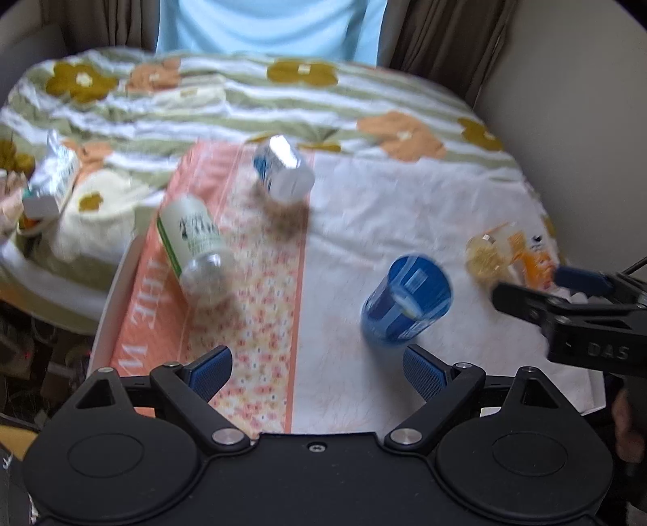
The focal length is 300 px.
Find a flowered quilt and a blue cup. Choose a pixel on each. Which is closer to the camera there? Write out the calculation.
Flowered quilt: at (129, 110), depth ~ 74.7 cm
Blue cup: at (414, 294), depth ~ 28.2 cm
Compare the depths: 28.2 < 74.7
Closer to the camera: blue cup
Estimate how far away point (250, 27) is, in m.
1.060
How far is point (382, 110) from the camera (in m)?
0.882
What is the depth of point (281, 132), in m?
0.758
